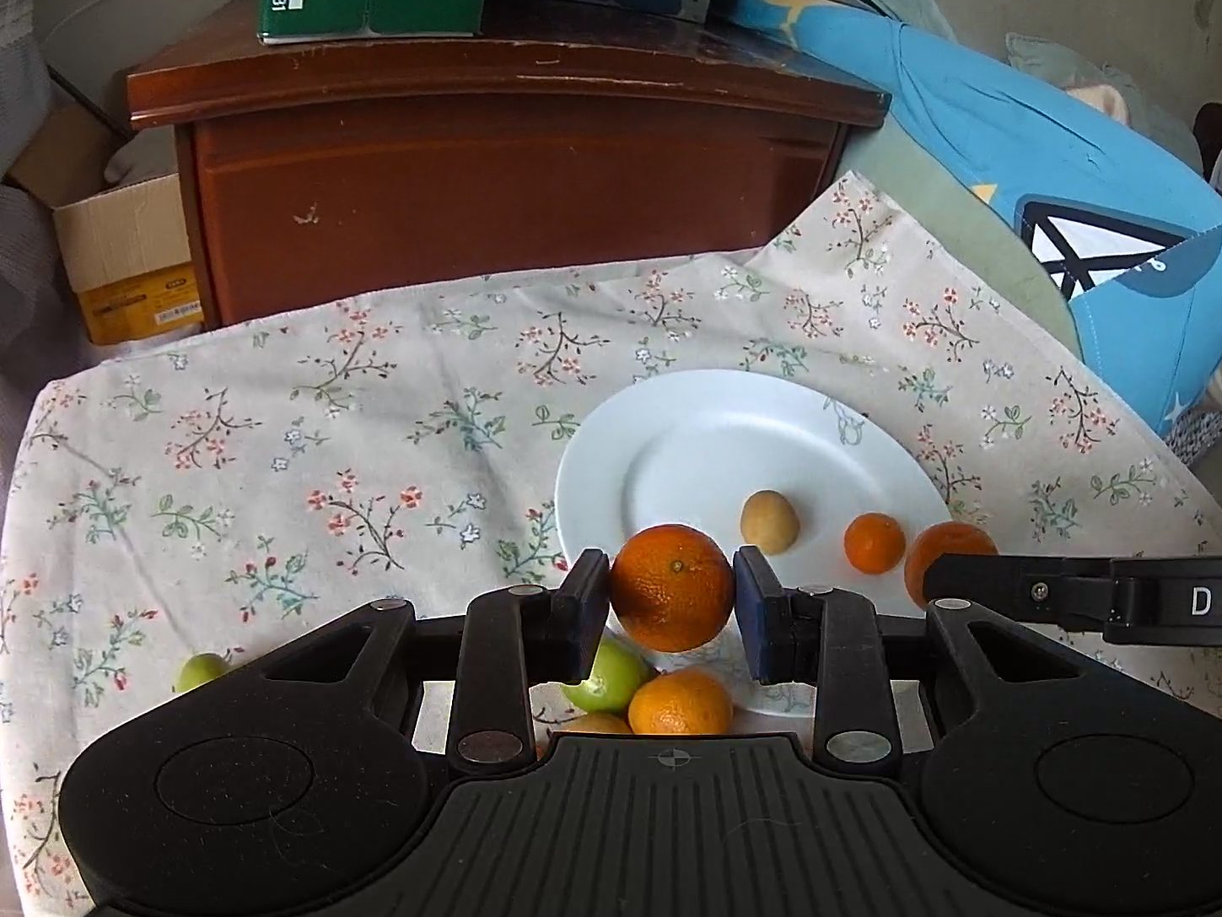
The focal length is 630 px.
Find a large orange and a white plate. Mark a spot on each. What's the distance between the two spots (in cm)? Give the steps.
Large orange: pixel (673, 586), depth ≈ 13.9 cm
White plate: pixel (718, 437), depth ≈ 34.1 cm
Offset in the image plane ≈ 3.5 cm
Depth offset = 34.1 - 13.9 = 20.2 cm
Straight-line distance = √(offset in the image plane² + depth offset²) = √(3.5² + 20.2²) = 20.5 cm
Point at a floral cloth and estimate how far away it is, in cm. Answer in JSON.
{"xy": [355, 420], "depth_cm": 29.0}
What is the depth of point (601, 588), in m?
0.14
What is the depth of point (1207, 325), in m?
0.27
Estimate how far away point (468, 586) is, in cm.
24.3
